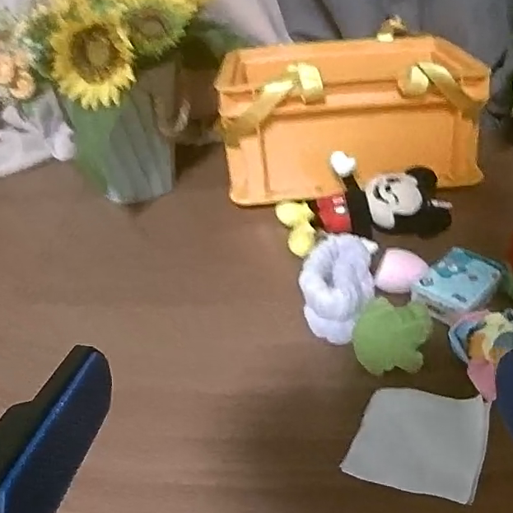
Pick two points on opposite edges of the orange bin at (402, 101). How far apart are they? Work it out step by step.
Real size ≈ 27.9 cm
Edge pixels: (220, 127), (485, 102)
Size in pixels = sqrt((485 - 220)^2 + (127 - 102)^2) = 266 px
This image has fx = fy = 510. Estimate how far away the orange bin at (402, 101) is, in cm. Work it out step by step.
Depth = focal length * real size / size in pixels = 510 * 27.9 / 266 = 53.5 cm
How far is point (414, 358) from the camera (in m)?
0.34
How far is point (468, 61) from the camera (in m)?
0.54
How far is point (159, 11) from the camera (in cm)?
47.3
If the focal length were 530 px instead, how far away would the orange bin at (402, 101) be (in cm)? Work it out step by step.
Depth = focal length * real size / size in pixels = 530 * 27.9 / 266 = 55.6 cm
